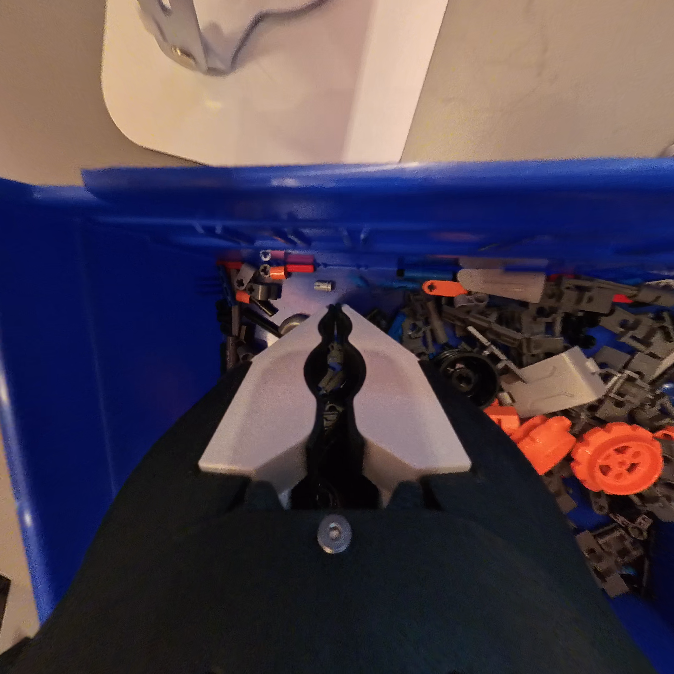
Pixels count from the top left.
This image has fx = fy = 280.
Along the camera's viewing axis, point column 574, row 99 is 13.4 cm out.
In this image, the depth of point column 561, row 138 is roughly 13.8 cm.
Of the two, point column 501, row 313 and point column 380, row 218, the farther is point column 501, row 313.
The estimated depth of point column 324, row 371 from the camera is 11.0 cm.
